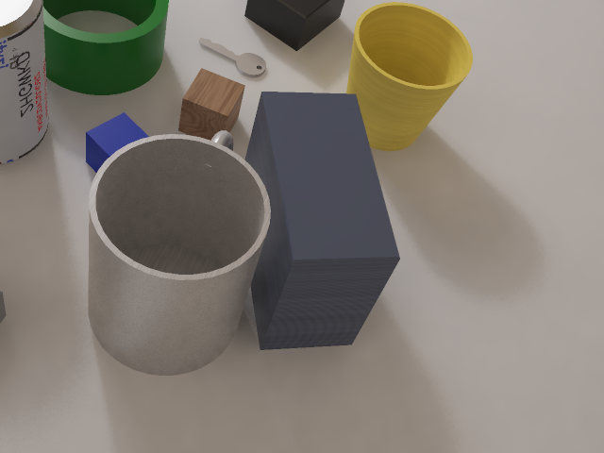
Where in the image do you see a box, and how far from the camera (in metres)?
[317,221], 0.421 metres

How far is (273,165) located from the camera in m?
0.442

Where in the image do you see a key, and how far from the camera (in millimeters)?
[242,61], 610 millimeters

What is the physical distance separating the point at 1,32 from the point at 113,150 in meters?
0.099

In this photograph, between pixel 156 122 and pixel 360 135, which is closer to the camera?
pixel 360 135

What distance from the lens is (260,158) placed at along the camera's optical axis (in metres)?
0.471

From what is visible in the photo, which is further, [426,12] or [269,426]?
[426,12]

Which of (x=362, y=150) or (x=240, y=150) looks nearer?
(x=362, y=150)

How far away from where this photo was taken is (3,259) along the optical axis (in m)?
0.481

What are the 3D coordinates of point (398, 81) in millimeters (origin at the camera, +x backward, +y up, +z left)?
(-525, 91, -61)

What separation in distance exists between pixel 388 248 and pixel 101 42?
0.783 feet

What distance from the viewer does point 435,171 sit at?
1.943 feet

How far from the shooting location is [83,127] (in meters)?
0.548

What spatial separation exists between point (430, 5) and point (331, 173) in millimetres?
316

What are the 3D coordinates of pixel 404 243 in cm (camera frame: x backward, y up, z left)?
(-54.9, -1.1, -6.7)

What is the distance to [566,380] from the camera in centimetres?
51.4

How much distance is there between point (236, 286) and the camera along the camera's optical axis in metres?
0.409

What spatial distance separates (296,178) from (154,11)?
7.63 inches

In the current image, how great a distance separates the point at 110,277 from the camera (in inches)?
15.69
